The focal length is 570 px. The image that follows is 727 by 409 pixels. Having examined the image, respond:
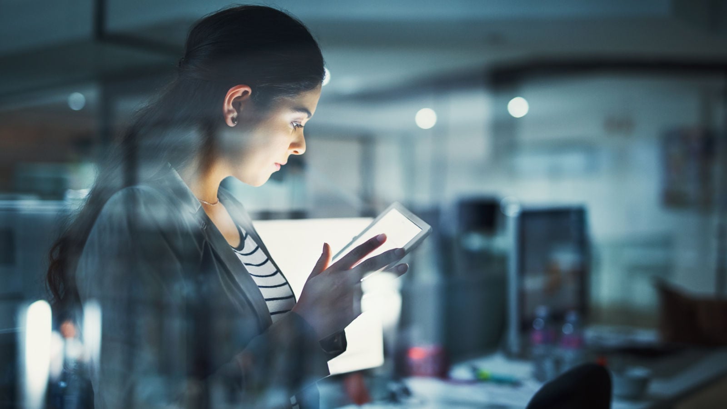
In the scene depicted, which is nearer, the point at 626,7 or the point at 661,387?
the point at 661,387

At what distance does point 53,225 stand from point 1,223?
48 centimetres

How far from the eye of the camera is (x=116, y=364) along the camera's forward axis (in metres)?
0.63

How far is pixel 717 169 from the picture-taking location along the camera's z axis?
176 inches

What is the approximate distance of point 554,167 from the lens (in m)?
5.53

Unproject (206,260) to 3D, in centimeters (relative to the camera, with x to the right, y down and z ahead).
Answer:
(-19, 7, 68)

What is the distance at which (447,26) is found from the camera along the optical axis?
3330 mm

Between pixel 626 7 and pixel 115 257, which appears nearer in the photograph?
pixel 115 257

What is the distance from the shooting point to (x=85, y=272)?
653 millimetres

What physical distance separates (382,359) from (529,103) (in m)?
4.14

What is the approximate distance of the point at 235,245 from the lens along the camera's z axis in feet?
2.38

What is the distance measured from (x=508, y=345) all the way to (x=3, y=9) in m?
1.74

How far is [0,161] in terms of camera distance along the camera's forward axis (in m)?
1.58

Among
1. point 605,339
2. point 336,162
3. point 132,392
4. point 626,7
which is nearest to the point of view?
point 132,392

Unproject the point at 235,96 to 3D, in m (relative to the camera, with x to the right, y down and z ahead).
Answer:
(-0.16, -0.13, 0.71)

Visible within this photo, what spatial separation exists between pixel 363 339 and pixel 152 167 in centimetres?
48

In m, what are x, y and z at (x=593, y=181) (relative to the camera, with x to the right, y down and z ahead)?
(2.15, -0.21, 5.36)

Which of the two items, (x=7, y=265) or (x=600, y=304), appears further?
(x=600, y=304)

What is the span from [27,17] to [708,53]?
420 centimetres

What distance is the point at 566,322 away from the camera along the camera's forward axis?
212 cm

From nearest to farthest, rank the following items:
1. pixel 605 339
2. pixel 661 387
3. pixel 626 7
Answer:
pixel 661 387, pixel 605 339, pixel 626 7

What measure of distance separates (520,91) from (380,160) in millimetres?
2380

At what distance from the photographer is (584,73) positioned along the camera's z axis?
461cm
